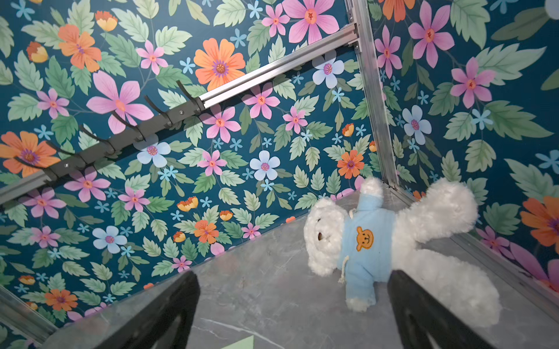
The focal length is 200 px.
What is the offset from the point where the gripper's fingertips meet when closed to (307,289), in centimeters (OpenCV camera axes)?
(4.0, 17.8, 30.8)

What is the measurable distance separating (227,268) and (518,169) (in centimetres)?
62.5

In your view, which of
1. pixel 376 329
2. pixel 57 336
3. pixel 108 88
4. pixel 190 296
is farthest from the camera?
pixel 57 336

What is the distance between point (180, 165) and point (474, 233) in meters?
0.693

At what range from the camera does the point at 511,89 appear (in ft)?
0.841

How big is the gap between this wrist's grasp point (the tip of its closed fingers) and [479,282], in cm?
30.5

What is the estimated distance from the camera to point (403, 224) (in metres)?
0.329

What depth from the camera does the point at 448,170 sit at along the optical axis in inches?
15.95

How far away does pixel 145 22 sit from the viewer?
41.7 centimetres

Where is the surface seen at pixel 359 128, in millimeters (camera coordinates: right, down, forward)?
(204, -109, 560)

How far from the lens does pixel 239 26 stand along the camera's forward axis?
0.441 m

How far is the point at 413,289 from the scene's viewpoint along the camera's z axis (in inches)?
2.94

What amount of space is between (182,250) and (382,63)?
0.755 metres

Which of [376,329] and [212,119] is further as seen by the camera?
[212,119]

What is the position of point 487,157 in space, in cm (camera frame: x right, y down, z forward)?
(32.2, -1.9, 31.6)

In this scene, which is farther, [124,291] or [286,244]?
[124,291]

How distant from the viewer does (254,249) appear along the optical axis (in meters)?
0.558

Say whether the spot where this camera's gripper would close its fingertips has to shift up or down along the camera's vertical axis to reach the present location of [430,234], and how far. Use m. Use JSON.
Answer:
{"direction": "down", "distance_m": 0.042}

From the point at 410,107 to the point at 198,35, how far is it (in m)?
0.501

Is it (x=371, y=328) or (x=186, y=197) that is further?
(x=186, y=197)

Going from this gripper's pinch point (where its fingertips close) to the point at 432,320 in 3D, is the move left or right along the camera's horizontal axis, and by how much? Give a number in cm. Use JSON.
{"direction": "right", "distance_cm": 4.6}

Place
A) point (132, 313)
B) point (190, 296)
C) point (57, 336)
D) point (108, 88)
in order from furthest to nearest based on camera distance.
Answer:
point (57, 336) → point (132, 313) → point (108, 88) → point (190, 296)

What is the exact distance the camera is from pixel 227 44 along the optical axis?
0.451 m

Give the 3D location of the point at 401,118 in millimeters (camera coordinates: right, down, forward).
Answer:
(279, -118, 482)

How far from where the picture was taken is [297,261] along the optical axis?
47.1 centimetres

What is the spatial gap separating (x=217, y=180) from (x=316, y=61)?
0.397m

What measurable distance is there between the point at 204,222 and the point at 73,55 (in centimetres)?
46.7
